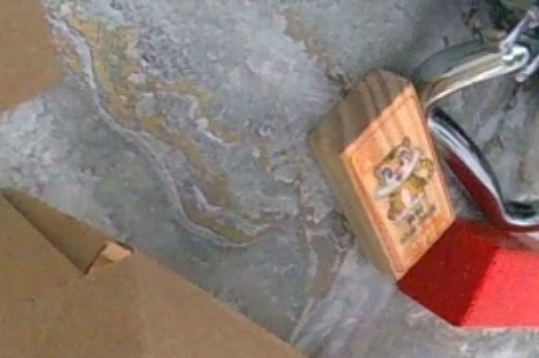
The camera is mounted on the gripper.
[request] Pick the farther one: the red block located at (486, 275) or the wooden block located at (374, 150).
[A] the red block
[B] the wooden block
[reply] A
